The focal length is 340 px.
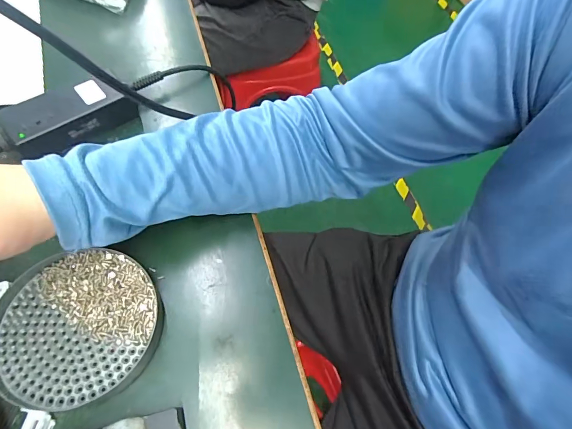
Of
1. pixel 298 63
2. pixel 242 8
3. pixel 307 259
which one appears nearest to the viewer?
pixel 307 259

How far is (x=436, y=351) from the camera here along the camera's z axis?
1.137 ft

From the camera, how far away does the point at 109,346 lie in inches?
9.55

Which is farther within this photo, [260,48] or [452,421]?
[260,48]

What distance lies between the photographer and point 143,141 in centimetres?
24.3

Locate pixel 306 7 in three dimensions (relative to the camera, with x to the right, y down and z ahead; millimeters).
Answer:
(47, -486, 812)

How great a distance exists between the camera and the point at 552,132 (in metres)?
0.207

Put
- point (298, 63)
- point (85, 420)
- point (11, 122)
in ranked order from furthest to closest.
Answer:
point (298, 63)
point (11, 122)
point (85, 420)

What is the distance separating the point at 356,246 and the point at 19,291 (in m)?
0.396

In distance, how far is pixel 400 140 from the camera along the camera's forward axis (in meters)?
0.269

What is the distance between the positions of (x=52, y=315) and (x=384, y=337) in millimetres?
366

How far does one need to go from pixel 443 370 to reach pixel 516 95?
0.262 metres

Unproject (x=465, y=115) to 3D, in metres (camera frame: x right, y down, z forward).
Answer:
(0.124, -0.068, 0.235)

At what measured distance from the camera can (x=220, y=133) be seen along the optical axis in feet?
0.894

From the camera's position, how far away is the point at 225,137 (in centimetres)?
27.2

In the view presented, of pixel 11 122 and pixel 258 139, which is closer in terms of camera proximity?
pixel 258 139

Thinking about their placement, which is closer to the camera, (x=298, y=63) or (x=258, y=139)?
(x=258, y=139)

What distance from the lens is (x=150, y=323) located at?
25.0 cm

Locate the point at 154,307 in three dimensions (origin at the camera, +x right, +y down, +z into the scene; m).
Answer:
(-0.101, 0.072, 0.255)

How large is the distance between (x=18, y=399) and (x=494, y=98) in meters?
0.374

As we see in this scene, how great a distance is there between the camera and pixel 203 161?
260 mm

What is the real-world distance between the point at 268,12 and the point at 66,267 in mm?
729

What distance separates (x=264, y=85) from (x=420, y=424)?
2.729 feet
